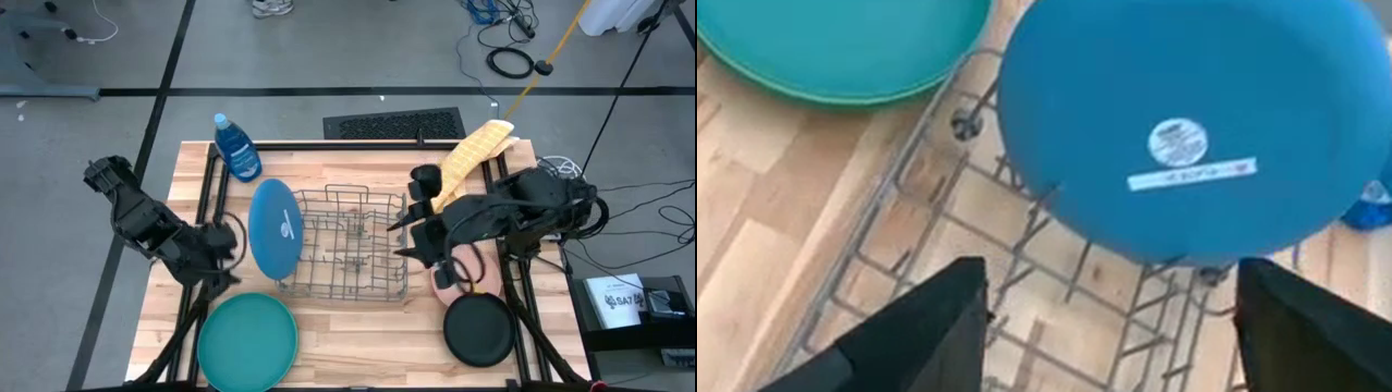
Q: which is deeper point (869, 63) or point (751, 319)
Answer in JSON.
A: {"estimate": "point (869, 63)"}
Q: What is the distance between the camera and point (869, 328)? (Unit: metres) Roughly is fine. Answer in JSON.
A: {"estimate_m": 0.08}
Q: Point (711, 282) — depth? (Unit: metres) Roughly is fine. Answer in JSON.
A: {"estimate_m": 0.48}
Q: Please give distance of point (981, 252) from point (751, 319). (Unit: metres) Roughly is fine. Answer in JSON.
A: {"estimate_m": 0.17}
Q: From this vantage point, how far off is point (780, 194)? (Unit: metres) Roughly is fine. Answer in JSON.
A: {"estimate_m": 0.52}
